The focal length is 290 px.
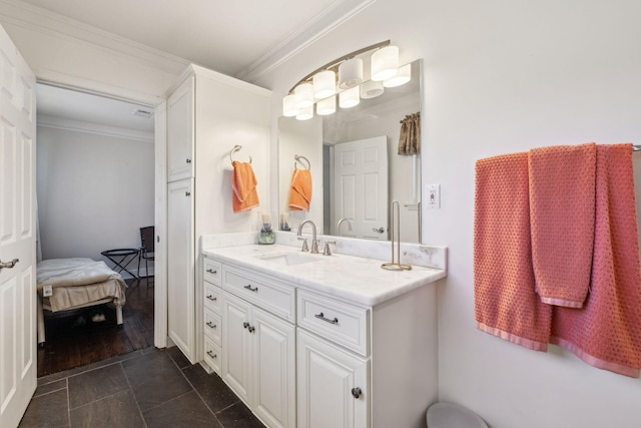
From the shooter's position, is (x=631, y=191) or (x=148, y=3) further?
(x=148, y=3)

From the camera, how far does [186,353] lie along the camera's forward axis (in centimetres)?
216

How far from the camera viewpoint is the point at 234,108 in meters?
2.23

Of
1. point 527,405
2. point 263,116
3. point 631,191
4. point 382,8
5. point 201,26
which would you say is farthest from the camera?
point 263,116

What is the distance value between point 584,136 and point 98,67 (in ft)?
9.43

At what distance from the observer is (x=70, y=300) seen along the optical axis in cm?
261

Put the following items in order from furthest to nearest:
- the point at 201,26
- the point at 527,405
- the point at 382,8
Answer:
the point at 201,26 → the point at 382,8 → the point at 527,405

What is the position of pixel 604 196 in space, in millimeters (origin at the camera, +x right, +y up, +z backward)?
(892, 53, -900)

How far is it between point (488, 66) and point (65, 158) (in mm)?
5301

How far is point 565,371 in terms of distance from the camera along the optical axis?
1.05 meters

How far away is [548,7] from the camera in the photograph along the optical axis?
1.08m

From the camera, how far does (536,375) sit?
1.11m

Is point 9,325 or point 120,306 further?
point 120,306

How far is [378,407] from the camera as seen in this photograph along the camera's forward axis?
1016 mm

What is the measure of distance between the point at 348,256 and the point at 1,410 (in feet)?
5.90

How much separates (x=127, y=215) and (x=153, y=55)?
327 centimetres

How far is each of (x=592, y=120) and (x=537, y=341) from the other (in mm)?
799

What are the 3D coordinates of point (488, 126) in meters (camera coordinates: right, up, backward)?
(0.72, 0.38, -1.23)

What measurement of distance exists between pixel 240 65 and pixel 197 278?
1852mm

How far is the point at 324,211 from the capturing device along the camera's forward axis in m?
1.97

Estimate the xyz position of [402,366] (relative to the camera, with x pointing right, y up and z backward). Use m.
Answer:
(0.33, -0.61, -1.15)

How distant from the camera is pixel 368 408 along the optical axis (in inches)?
38.6
